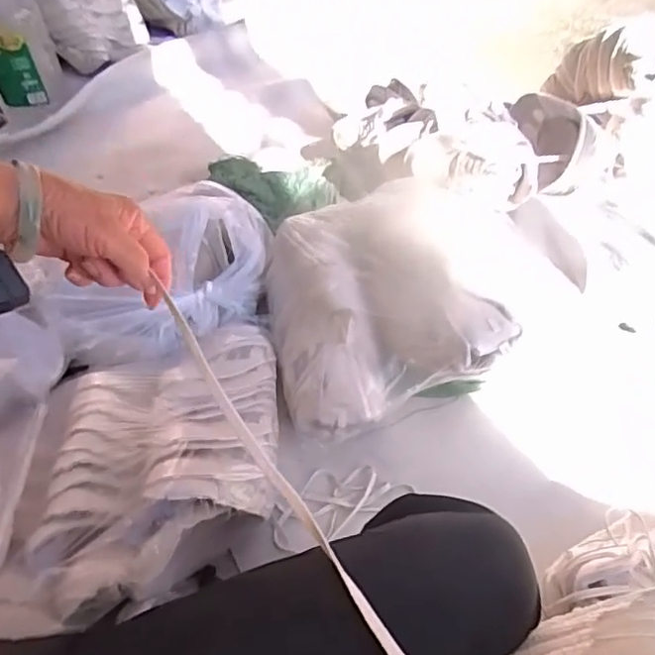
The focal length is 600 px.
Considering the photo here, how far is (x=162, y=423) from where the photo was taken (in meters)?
0.708

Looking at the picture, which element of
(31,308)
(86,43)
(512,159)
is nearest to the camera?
(31,308)

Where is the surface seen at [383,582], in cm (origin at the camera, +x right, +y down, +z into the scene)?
(3.5, 15.6, 35.8)

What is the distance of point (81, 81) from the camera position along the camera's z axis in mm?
1689

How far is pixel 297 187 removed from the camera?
4.132 feet

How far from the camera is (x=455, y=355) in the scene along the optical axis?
795 millimetres

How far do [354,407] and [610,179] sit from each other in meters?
0.612

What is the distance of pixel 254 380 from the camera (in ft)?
2.725

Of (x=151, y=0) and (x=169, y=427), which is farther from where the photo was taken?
(x=151, y=0)

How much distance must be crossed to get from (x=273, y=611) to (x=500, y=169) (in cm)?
84.7

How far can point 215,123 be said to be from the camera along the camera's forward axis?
1.742m

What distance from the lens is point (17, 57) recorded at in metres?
1.432

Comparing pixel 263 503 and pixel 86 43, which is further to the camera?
pixel 86 43

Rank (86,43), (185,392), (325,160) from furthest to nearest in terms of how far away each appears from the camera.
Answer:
(86,43)
(325,160)
(185,392)

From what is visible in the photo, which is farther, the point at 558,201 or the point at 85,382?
the point at 558,201

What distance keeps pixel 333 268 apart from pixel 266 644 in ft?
2.004

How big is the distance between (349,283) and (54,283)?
1.348 feet

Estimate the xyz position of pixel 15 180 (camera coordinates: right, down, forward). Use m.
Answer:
(-0.192, -0.090, 0.385)

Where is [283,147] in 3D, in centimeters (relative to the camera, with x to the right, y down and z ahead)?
(-9.9, -41.7, 141.7)

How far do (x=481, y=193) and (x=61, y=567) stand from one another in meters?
0.813

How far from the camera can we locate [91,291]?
2.813ft

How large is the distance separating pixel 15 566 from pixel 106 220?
41.1cm

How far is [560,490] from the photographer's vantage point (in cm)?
82.4
